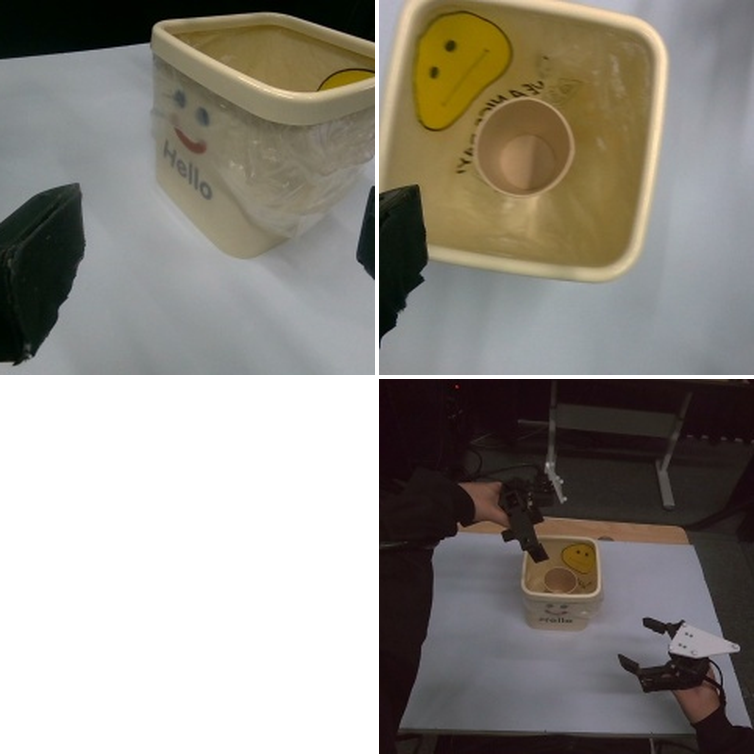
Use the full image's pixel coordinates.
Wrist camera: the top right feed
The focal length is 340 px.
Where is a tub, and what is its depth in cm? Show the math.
Pixel: (542, 266)
Opposite edges: (382, 114), (658, 155)
Size in the image = sqrt((658 - 382)**2 + (155 - 114)**2) = 279 px
Actual size ~ 15.7 cm
Distance = focal length * actual size / size in the image = 340 * 15.7 / 279 = 19.1 cm
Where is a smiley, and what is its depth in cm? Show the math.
Pixel: (459, 66)
Opposite edges: (415, 101), (490, 23)
Size in the image = sqrt((490 - 415)**2 + (101 - 23)**2) = 108 px
Actual size ~ 6.8 cm
Distance = focal length * actual size / size in the image = 340 * 6.8 / 108 = 21.4 cm
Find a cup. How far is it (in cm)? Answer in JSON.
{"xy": [525, 146], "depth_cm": 31.8}
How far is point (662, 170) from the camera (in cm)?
34.1
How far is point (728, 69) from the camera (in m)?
0.348
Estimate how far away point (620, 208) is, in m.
0.218
